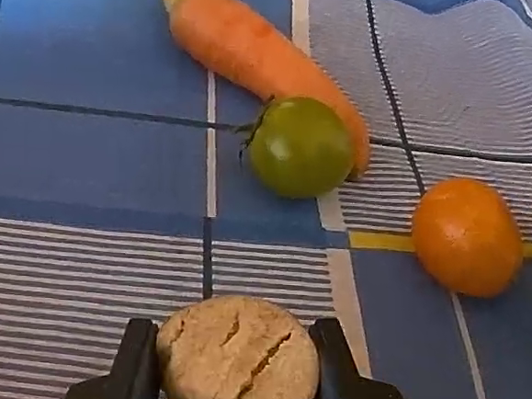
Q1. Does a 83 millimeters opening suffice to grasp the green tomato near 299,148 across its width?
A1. yes

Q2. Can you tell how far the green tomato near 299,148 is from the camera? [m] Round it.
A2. ~0.17 meters

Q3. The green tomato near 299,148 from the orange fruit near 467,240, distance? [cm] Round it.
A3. ~6 centimeters

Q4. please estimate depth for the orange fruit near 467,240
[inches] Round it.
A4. ~6 inches

